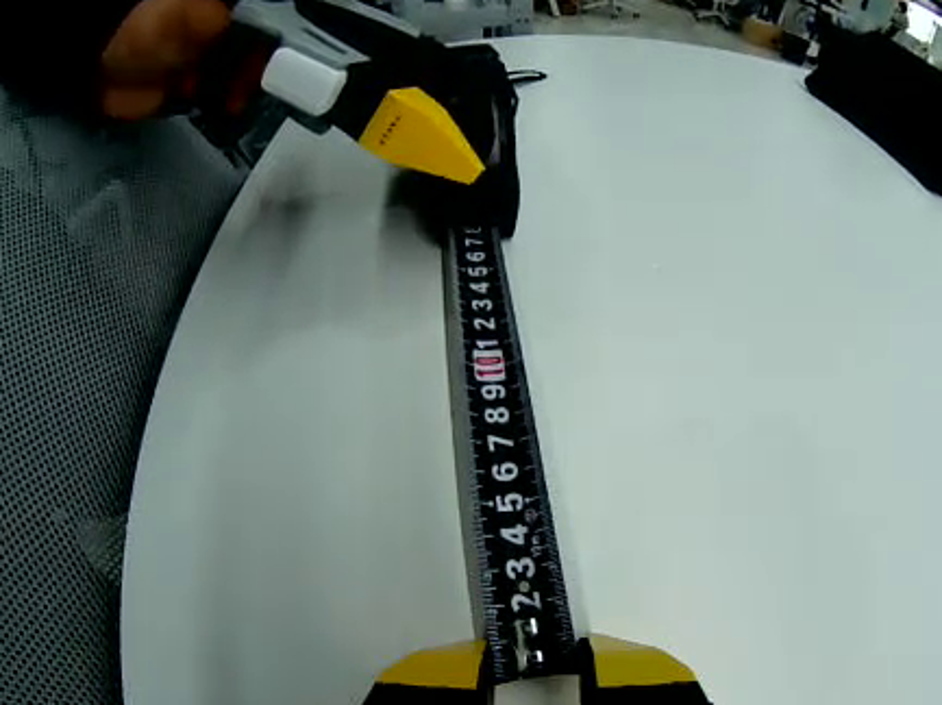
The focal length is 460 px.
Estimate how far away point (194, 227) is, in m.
0.228
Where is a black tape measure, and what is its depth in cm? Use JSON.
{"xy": [507, 518], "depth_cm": 13.2}
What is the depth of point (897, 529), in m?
0.137
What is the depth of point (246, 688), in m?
0.115
